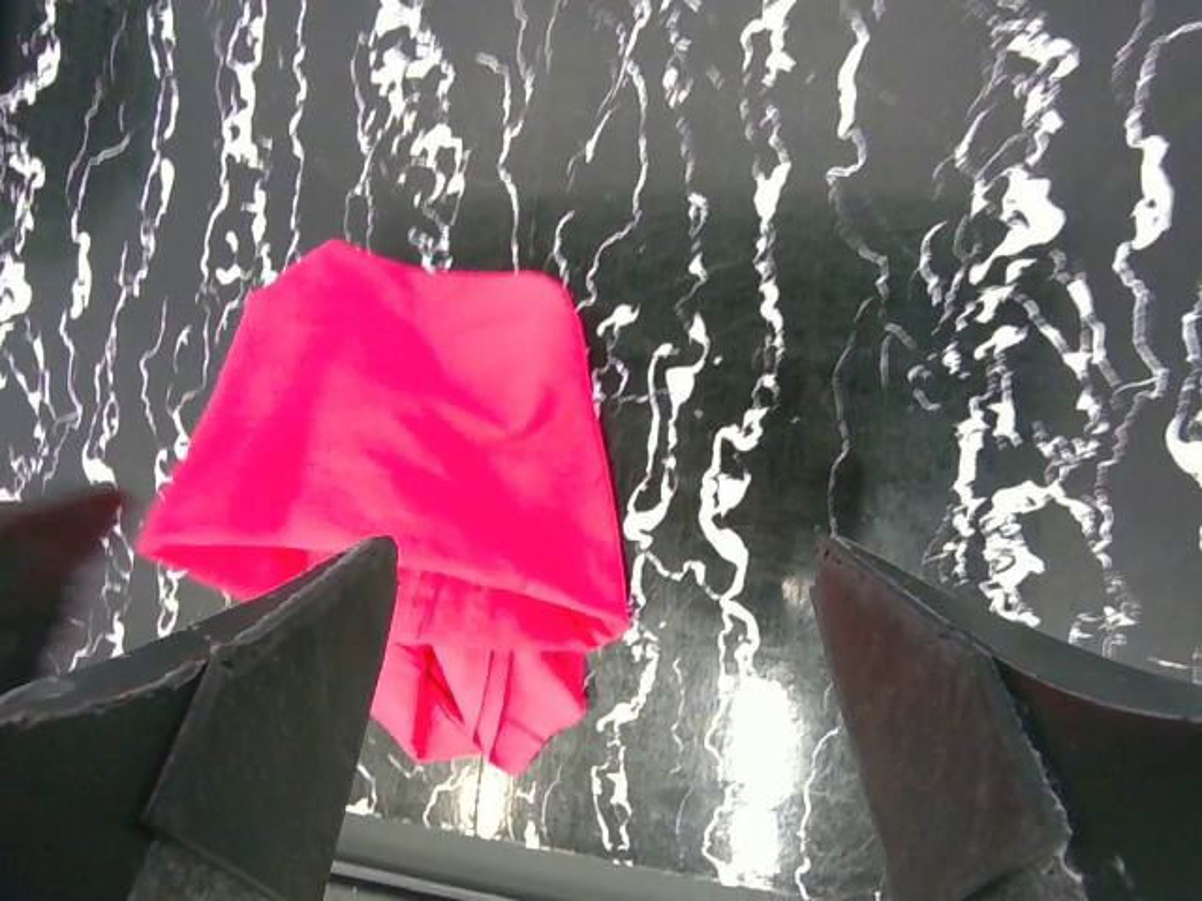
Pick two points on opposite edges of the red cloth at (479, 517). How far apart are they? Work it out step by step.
True size ≈ 22.2 cm
Edge pixels: (212, 395), (624, 583)
Apparent size = √((624 - 212)² + (583 - 395)²) = 453 px
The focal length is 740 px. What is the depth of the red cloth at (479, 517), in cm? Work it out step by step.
Depth = focal length · true size / apparent size = 740 · 22.2 / 453 = 36.3 cm
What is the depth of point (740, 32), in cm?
38.7
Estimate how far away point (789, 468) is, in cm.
37.4
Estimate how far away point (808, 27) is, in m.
0.380
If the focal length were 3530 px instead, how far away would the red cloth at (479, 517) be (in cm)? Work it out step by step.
Depth = focal length · true size / apparent size = 3530 · 22.2 / 453 = 173.0 cm
